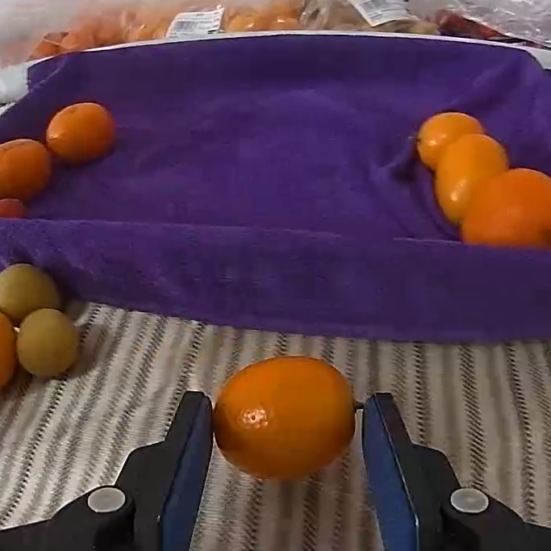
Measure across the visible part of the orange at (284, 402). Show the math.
Actual size ≈ 3.1 cm
Opposite edges: (284, 356), (284, 481)
Size in pixels = 481 - 356 = 125 px
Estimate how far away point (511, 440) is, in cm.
13.5
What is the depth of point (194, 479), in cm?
9.2
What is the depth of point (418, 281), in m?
0.150
